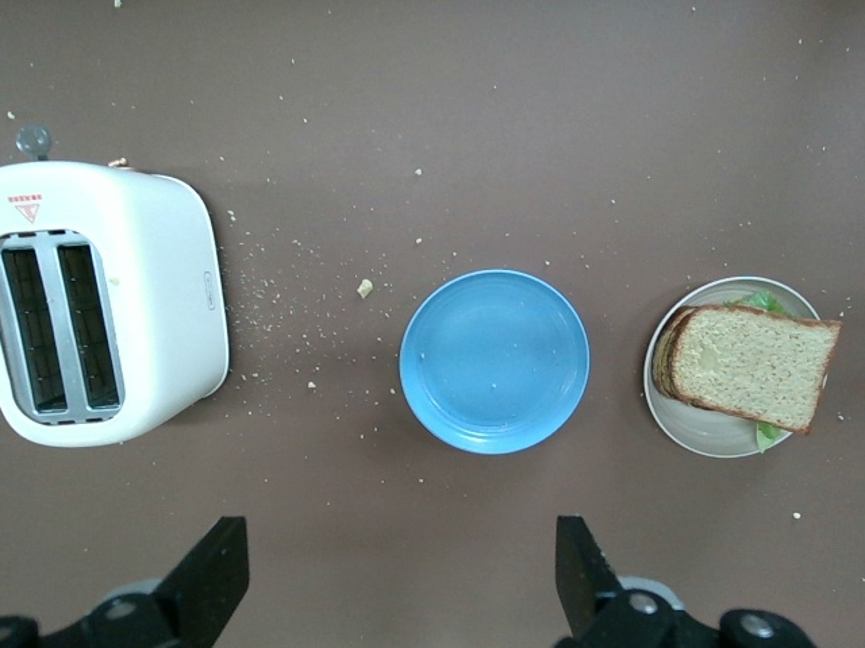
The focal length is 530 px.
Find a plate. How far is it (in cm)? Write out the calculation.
Pixel: (493, 354)
Edges: (400, 361), (588, 361)
Size in pixels = 588 - 400 = 188 px
Actual size ≈ 19.7 cm
Depth = focal length * actual size / size in pixels = 530 * 19.7 / 188 = 55.5 cm
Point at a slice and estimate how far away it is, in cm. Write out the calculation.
Pixel: (737, 361)
Edges: (728, 413), (755, 310)
Size in pixels = sqrt((755 - 728)^2 + (413 - 310)^2) = 106 px
Actual size ≈ 10.6 cm
Depth = focal length * actual size / size in pixels = 530 * 10.6 / 106 = 53.0 cm
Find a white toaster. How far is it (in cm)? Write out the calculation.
Pixel: (115, 327)
Edges: (114, 169), (114, 442)
Size in pixels = 442 - 169 = 273 px
Actual size ≈ 21.2 cm
Depth = focal length * actual size / size in pixels = 530 * 21.2 / 273 = 41.2 cm
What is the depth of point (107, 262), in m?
0.383
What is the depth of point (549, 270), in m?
0.553
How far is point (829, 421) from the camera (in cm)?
58.9
